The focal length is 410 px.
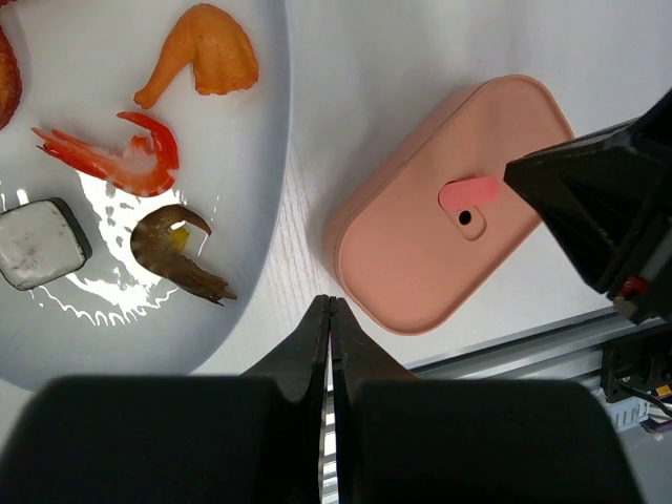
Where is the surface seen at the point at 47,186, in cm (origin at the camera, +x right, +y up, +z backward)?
(-16.8, 4.0, -23.5)

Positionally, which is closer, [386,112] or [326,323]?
[326,323]

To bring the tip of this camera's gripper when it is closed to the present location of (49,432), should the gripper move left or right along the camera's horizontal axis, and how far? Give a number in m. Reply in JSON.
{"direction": "left", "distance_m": 0.020}

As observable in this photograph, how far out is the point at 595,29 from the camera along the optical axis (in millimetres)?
327

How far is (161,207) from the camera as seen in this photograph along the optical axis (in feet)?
0.830

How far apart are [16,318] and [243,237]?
0.136m

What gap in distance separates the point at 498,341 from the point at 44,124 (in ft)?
1.236

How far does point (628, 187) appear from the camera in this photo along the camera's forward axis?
151 millimetres

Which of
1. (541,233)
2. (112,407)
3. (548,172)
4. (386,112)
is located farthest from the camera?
(541,233)

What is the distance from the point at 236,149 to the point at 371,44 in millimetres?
117

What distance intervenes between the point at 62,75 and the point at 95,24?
0.033m

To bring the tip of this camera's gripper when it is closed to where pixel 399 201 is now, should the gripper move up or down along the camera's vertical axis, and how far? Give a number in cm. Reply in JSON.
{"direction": "up", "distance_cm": 5.4}

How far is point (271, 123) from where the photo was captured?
0.250 m

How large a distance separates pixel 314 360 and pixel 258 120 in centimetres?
20.2

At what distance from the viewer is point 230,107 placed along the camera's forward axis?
0.252 m

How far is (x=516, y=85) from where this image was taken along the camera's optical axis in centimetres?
26.5

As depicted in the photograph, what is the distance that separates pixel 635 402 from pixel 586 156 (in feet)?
1.371

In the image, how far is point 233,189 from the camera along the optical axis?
263 millimetres

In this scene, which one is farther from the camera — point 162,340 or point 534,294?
point 534,294

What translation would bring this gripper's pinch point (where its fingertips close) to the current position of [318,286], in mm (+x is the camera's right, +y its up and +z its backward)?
(-12, -3, -156)

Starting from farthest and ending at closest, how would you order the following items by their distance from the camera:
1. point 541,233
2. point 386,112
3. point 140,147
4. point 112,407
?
point 541,233 → point 386,112 → point 140,147 → point 112,407

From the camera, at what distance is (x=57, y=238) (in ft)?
0.729

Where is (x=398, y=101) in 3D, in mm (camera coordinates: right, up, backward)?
(43, 111, -292)

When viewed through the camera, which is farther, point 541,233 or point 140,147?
point 541,233

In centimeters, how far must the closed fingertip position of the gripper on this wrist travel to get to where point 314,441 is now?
9.8

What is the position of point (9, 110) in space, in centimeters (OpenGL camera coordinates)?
(-17.7, 7.8, -21.8)

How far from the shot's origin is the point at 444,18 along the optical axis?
0.288m
